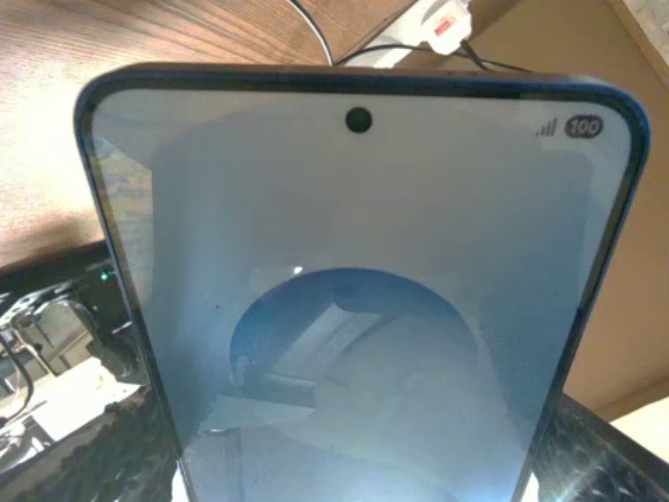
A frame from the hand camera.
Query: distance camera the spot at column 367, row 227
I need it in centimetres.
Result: Depth: 6.6 centimetres.
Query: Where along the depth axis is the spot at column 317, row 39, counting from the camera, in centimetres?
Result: Close to 42.2 centimetres.
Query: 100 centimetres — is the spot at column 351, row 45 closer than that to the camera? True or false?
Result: True
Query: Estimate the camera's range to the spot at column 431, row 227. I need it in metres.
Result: Depth: 0.065 metres.
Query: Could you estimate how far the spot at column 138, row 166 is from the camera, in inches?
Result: Estimated at 2.6 inches.
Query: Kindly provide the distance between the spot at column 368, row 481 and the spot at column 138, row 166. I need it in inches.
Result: Close to 2.9 inches.
